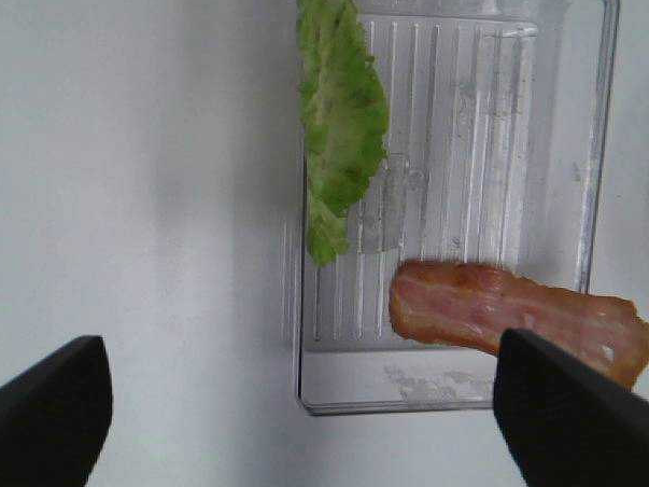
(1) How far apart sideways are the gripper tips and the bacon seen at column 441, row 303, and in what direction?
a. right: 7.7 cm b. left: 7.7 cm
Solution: a. right: 7.7 cm
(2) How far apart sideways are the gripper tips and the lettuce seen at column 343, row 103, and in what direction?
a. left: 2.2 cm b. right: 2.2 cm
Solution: b. right: 2.2 cm
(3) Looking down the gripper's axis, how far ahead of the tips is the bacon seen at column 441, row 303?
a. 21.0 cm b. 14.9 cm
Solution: b. 14.9 cm
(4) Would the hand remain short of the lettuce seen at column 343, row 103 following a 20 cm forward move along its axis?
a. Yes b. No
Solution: b. No
